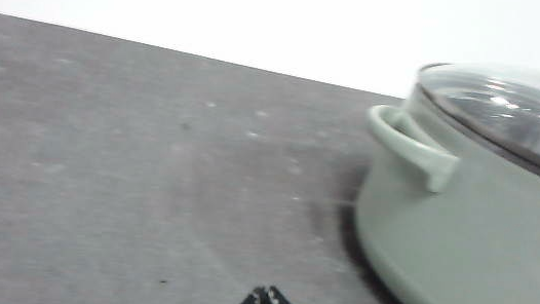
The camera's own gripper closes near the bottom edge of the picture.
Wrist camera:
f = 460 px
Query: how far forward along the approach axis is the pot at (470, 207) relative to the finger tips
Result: around 13.3 centimeters
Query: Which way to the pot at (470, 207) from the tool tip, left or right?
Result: right
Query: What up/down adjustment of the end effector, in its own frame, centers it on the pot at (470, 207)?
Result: 2.1 centimeters down
